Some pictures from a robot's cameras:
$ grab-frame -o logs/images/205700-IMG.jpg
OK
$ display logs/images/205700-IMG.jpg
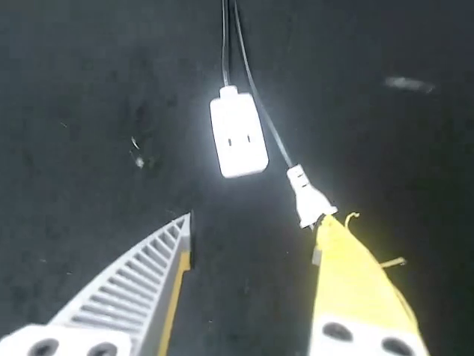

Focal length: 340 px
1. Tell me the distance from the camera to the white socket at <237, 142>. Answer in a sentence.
The camera sees the white socket at <237, 142> at a depth of 0.201 m.
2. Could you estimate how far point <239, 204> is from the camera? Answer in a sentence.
Relative to the camera, point <239, 204> sits at a depth of 0.220 m.
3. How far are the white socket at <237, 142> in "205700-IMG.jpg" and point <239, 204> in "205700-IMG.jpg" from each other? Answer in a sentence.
In the real scene, the white socket at <237, 142> in "205700-IMG.jpg" and point <239, 204> in "205700-IMG.jpg" are separated by 0.043 m, point to point.
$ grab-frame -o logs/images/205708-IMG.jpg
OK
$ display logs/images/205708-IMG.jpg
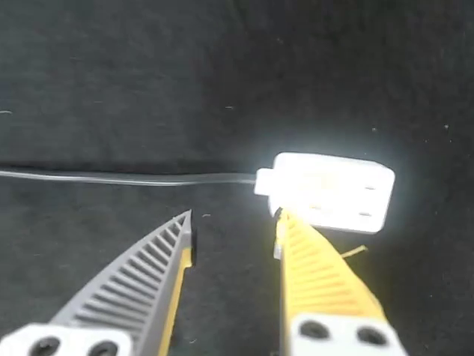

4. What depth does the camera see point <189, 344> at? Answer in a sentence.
The camera is separated from point <189, 344> by 0.196 m.
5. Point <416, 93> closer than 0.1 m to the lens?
no
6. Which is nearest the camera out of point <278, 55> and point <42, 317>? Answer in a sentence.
Between point <278, 55> and point <42, 317>, the one that comes first in depth is point <278, 55>.
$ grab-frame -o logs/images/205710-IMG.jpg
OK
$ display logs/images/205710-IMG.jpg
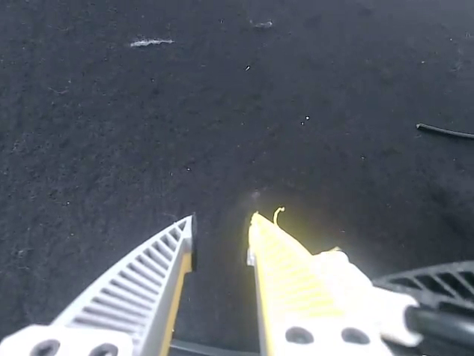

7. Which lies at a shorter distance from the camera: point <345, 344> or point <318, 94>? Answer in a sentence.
For point <345, 344> versus point <318, 94>, closer to the camera is point <345, 344>.
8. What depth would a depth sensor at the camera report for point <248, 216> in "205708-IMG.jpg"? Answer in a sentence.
Relative to the camera, point <248, 216> in "205708-IMG.jpg" sits at a depth of 0.179 m.
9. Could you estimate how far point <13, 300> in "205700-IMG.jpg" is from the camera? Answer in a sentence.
The camera depth at point <13, 300> in "205700-IMG.jpg" is 0.219 m.
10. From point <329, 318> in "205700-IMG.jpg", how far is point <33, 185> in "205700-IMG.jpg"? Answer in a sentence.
The straight-line distance between point <329, 318> in "205700-IMG.jpg" and point <33, 185> in "205700-IMG.jpg" is 0.215 m.
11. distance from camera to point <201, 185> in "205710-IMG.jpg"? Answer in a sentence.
Point <201, 185> in "205710-IMG.jpg" has a depth from the camera of 0.209 m.
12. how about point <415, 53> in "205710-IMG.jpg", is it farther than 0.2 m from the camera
yes
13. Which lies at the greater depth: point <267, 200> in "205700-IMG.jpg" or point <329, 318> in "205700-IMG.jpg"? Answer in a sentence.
Of the pair point <267, 200> in "205700-IMG.jpg" and point <329, 318> in "205700-IMG.jpg", the one farther out is point <267, 200> in "205700-IMG.jpg".
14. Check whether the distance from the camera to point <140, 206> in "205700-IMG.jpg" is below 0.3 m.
yes
